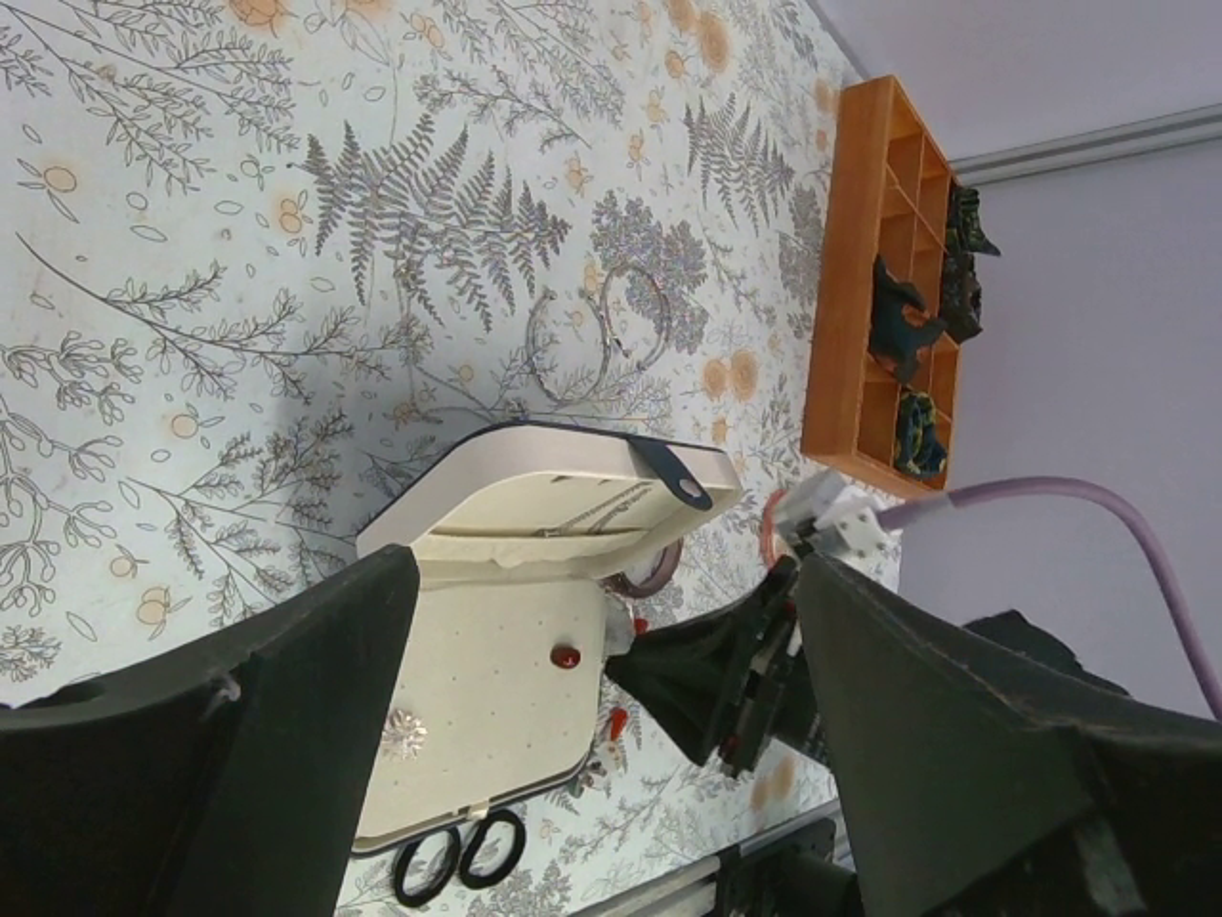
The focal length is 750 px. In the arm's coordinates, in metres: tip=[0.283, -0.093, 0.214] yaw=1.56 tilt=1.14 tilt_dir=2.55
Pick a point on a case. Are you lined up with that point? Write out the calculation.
Case: pixel (531, 511)
Where the gripper would land if lowered straight down: (195, 512)
Gap right in the picture ≈ 0.107 m
Gap up in the picture ≈ -0.002 m
Picture right, in the arm's axes = (cos(yaw), sin(yaw)) = (cos(1.56), sin(1.56)) = (0.011, 1.000)
Picture up, in the arm's axes = (-sin(yaw), cos(yaw)) = (-1.000, 0.011)
Move = gap right × picture right + gap up × picture up = 0.107 × (0.011, 1.000) + (-0.002) × (-1.000, 0.011) = (0.003, 0.107) m
Target = tip + move = (0.283, -0.093) + (0.003, 0.107) = (0.286, 0.014) m
Length of the move = √(0.003² + 0.107²) = 0.107 m
Lined up (within 0.02 m)? 0.107 ≥ 0.02, so no
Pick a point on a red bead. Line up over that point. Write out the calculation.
Red bead: pixel (566, 658)
Where the gripper would land if lowered straight down: (195, 512)
Gap right in the picture ≈ 0.162 m
Gap up in the picture ≈ -0.081 m
Picture right, in the arm's axes = (cos(yaw), sin(yaw)) = (cos(1.56), sin(1.56)) = (0.011, 1.000)
Picture up, in the arm's axes = (-sin(yaw), cos(yaw)) = (-1.000, 0.011)
Move = gap right × picture right + gap up × picture up = 0.162 × (0.011, 1.000) + (-0.081) × (-1.000, 0.011) = (0.083, 0.161) m
Target = tip + move = (0.283, -0.093) + (0.083, 0.161) = (0.366, 0.068) m
Length of the move = √(0.083² + 0.161²) = 0.181 m
Already lined up (within 0.02 m)? 0.181 ≥ 0.02, so no
